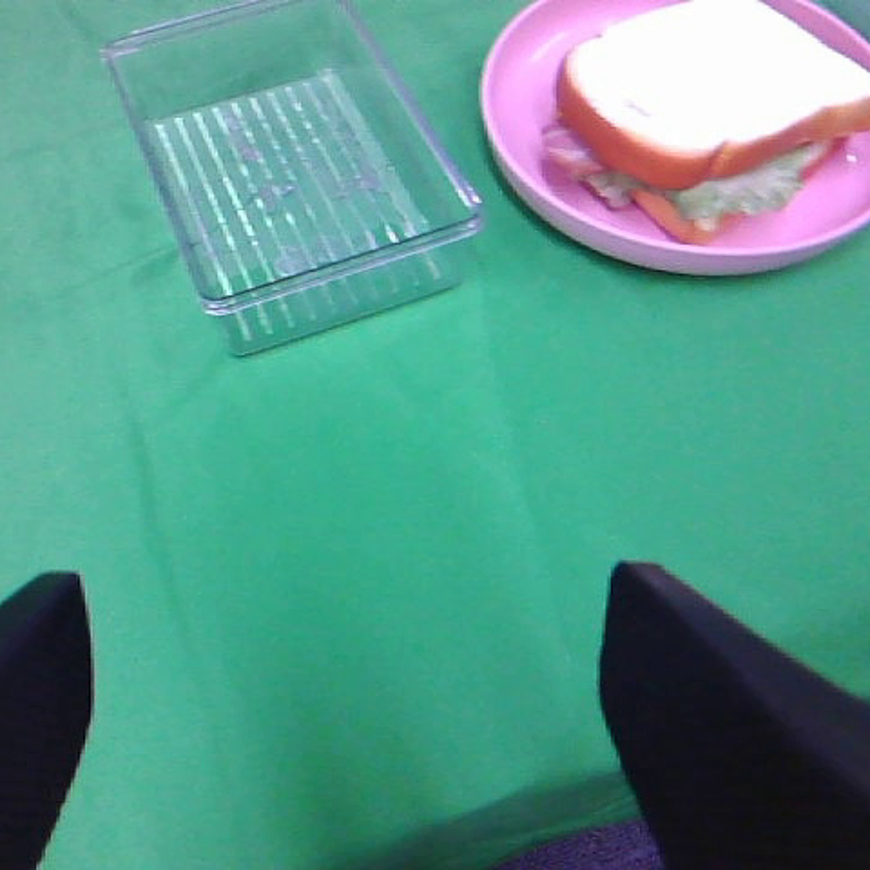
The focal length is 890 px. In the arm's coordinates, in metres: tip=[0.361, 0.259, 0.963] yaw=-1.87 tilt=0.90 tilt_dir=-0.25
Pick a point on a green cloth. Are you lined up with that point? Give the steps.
Green cloth: pixel (343, 539)
Where the gripper would land if lowered vertically: (361, 814)
Gap right in the picture ≈ -0.007 m
Gap up in the picture ≈ 0.104 m
Picture right, in the arm's axes = (cos(yaw), sin(yaw)) = (cos(-1.87), sin(-1.87)) = (-0.295, -0.956)
Picture up, in the arm's axes = (-sin(yaw), cos(yaw)) = (0.956, -0.295)
Move = gap right · picture right + gap up · picture up = -0.007 · (-0.295, -0.956) + 0.104 · (0.956, -0.295) = (0.101, -0.024) m
Goal = tip + move = (0.361, 0.259) + (0.101, -0.024) = (0.462, 0.235) m
Distance to move = √(0.101² + (-0.024)²) = 0.104 m
Lined up (within 0.02 m)? 0.104 ≥ 0.02, so no
